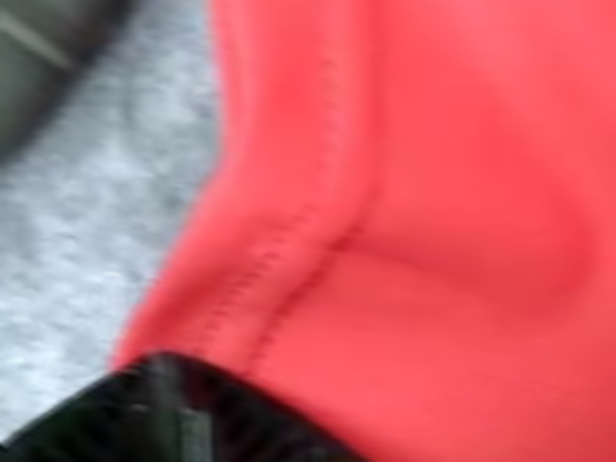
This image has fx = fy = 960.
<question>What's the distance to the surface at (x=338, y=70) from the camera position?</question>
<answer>Around 13.9cm.</answer>
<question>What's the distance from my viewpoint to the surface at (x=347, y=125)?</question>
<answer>Around 14.0cm.</answer>
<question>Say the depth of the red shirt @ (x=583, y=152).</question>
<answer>Around 14.5cm.</answer>
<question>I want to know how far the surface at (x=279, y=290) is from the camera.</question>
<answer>Around 14.4cm.</answer>
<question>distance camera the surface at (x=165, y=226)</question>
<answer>Around 13.1cm.</answer>
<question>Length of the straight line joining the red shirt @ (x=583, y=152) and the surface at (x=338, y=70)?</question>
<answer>Around 3.8cm.</answer>
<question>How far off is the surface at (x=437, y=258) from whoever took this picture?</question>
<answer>Around 14.6cm.</answer>
